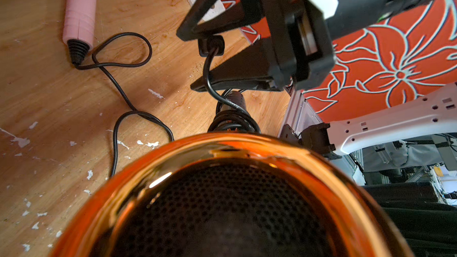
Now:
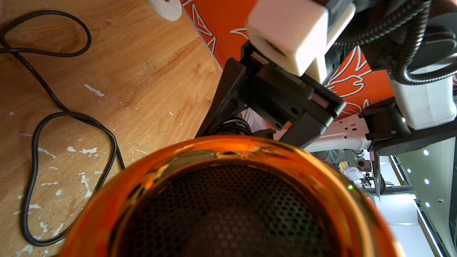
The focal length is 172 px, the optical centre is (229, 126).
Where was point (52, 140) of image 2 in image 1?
[126, 134]
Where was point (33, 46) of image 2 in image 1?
[113, 62]
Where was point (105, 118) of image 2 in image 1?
[164, 116]
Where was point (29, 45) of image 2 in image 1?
[111, 61]
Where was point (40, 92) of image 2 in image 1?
[118, 97]
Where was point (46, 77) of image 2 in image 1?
[122, 85]
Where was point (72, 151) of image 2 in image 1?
[140, 144]
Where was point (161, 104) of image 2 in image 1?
[210, 103]
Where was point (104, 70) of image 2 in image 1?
[162, 76]
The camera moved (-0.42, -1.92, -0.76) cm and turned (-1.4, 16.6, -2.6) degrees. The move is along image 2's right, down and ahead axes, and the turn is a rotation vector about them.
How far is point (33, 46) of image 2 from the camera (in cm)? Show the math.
Same point in image 1: (113, 62)
Lens distortion: small, but non-square pixels can throw off triangulation
Estimated depth ≈ 22.6 cm
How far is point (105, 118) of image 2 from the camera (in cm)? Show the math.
Same point in image 1: (164, 116)
Lens distortion: small
Corrected for the turn = (164, 116) rotated by (1.4, -16.6, 2.6) degrees = (99, 105)
Parallax in y = 105 - 118 = -13 px
Pixels from centre = 105 - 126 = -21 px
Depth = (focal length · move down - pixels from centre · move ahead) / parallax = (172 · (-1.92) - (-21) · (-0.76)) / (-13) = (-330.24 - 15.96) / (-13) = -346.2 / (-13) = 26.6 cm
